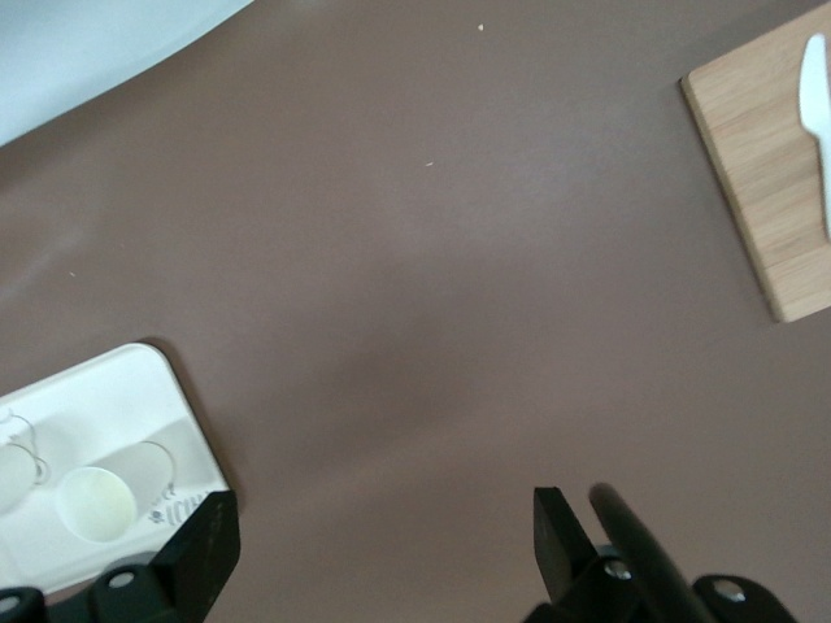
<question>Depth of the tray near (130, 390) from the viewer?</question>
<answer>52.4 cm.</answer>
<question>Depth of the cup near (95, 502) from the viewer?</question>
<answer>48.4 cm.</answer>
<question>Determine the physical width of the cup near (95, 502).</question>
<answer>6.6 cm.</answer>
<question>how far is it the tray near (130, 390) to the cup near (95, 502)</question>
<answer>11.2 cm.</answer>
